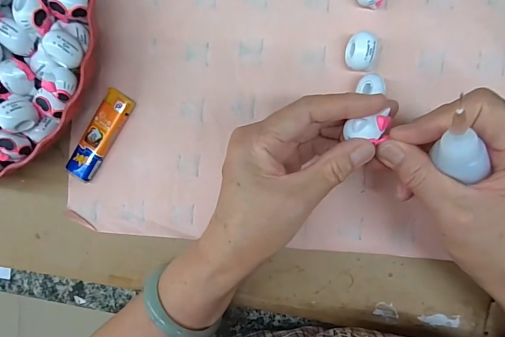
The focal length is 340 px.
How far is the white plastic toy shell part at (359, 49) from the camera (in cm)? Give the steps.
Endpoints: (361, 31), (361, 71)
Real size ~ 3.0 cm
Size in the image = 71 - 31 = 40 px
Distance from the camera = focal length * real size / size in the image = 340 * 3.0 / 40 = 25.5 cm
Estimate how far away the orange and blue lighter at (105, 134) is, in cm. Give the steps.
Endpoints: (123, 94), (76, 177)
Real size ~ 8.0 cm
Size in the image = sqrt((123 - 76)**2 + (177 - 94)**2) = 95 px
Distance from the camera = focal length * real size / size in the image = 340 * 8.0 / 95 = 28.6 cm
